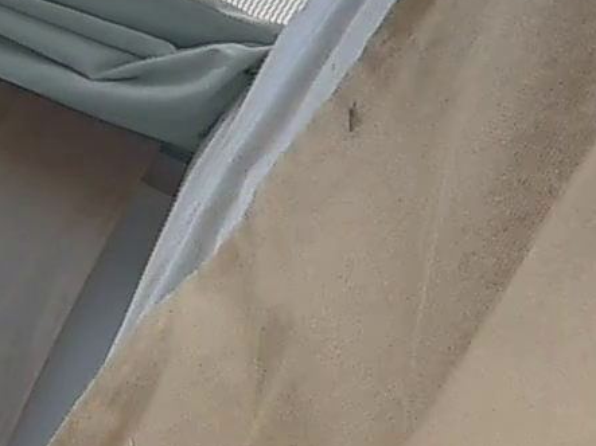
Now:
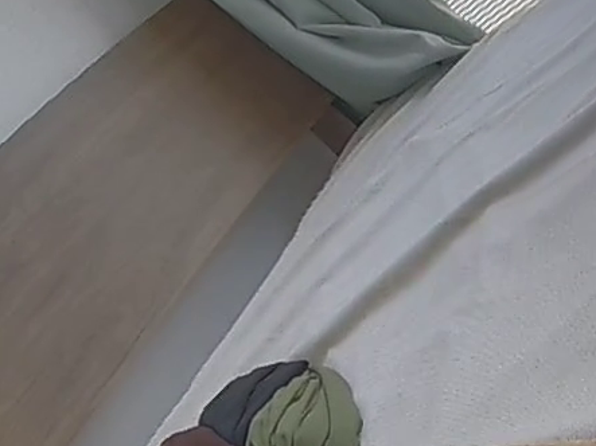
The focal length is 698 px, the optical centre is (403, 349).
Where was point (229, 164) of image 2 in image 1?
[58, 242]
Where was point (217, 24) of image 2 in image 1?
[17, 103]
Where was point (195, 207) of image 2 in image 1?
[30, 296]
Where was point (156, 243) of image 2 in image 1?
out of view
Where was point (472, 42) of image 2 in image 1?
[276, 39]
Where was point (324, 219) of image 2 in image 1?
[156, 267]
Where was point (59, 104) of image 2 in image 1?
out of view
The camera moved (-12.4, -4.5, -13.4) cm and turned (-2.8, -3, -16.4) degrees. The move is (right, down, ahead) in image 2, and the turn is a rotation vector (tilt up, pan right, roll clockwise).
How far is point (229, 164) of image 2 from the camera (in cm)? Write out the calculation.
Match in image 1: (58, 242)
Lens distortion: too large to triangulate
Depth ≈ 127.6 cm
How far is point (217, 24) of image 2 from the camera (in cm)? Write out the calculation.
Match in image 1: (17, 103)
Lens distortion: too large to triangulate
Depth ≈ 133.6 cm
